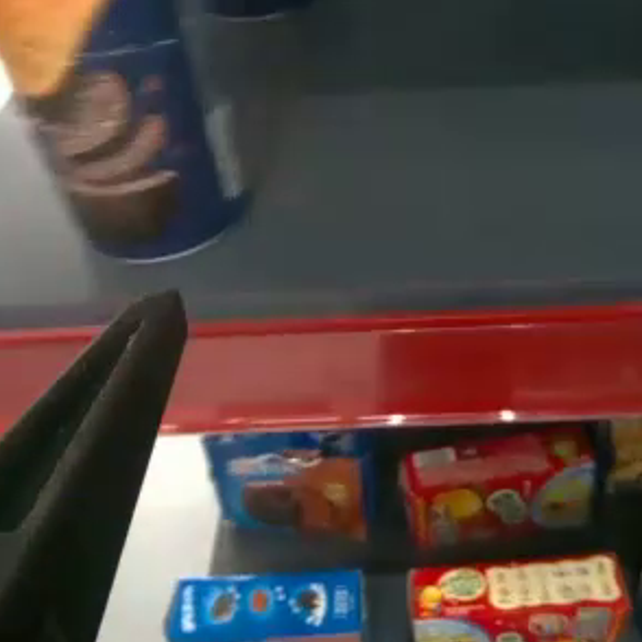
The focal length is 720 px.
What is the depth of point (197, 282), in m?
0.238
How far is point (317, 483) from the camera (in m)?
0.552
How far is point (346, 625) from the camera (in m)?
0.466
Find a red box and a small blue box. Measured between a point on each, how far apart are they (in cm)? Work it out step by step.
Red box: at (516, 612), depth ≈ 47.1 cm
Small blue box: at (263, 629), depth ≈ 46.6 cm
Difference in the image plane ≈ 16.7 cm
Depth difference = 47.1 - 46.6 = 0.5 cm
Distance = √(difference in the image plane² + depth difference²) = √(16.7² + 0.5²) = 16.7 cm
